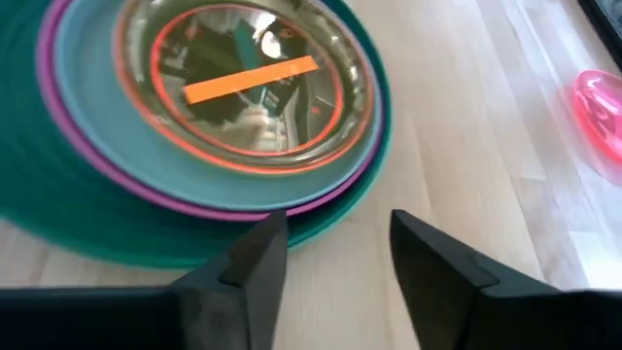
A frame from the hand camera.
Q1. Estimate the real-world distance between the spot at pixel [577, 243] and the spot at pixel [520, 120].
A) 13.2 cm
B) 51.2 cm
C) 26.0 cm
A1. A

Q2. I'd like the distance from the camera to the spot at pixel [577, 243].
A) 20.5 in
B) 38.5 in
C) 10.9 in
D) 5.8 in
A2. C

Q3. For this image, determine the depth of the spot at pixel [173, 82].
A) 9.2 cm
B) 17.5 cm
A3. B

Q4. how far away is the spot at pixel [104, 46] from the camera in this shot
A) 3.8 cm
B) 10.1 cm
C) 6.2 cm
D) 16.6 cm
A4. D

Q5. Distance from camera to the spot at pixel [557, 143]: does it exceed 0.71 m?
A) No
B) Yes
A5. A

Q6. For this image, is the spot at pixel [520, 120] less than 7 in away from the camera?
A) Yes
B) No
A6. B

